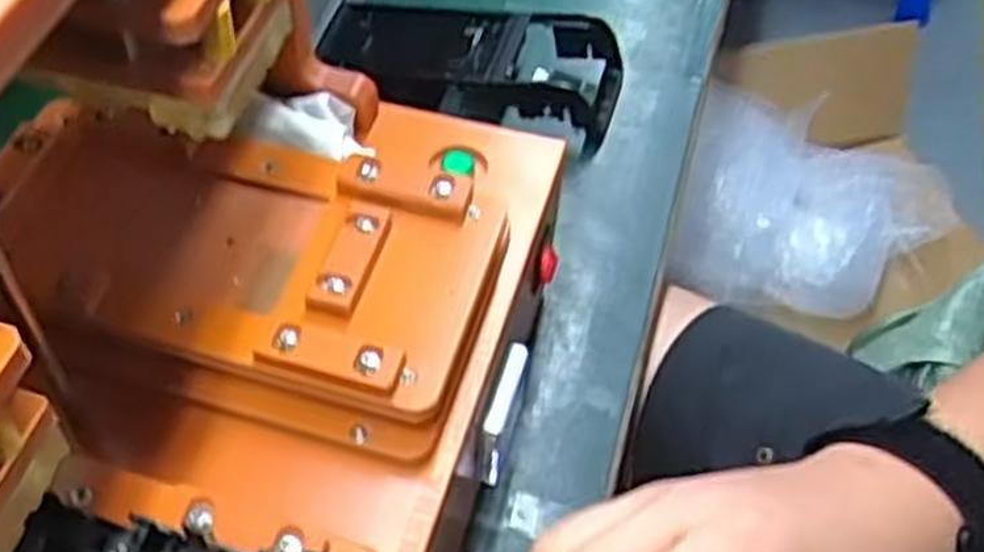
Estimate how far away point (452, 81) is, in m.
0.727
